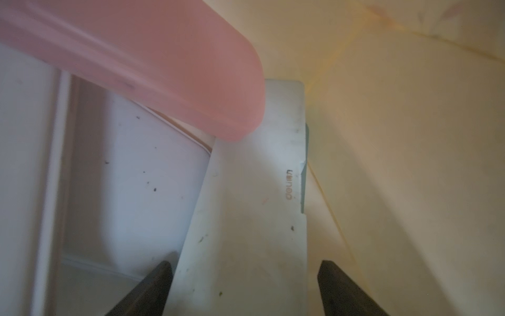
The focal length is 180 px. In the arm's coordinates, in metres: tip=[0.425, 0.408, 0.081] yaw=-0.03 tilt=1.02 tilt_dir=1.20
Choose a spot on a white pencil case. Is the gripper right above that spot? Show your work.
White pencil case: pixel (246, 219)
Going straight down, the gripper lands at: (246, 267)
Gap right in the picture ≈ -0.004 m
Gap up in the picture ≈ 0.023 m
Picture right, in the arm's axes = (cos(yaw), sin(yaw)) = (cos(-0.03), sin(-0.03)) = (1.000, -0.030)
Picture up, in the arm's axes = (-sin(yaw), cos(yaw)) = (0.030, 1.000)
Move = gap right * picture right + gap up * picture up = -0.004 * (1.000, -0.030) + 0.023 * (0.030, 1.000) = (-0.003, 0.023) m
Target = tip + move = (0.425, 0.408) + (-0.003, 0.023) = (0.422, 0.431) m
Distance to move = sqrt((-0.003)^2 + 0.023^2) = 0.023 m
Lined up (within 0.02 m)? 0.023 >= 0.02, so no
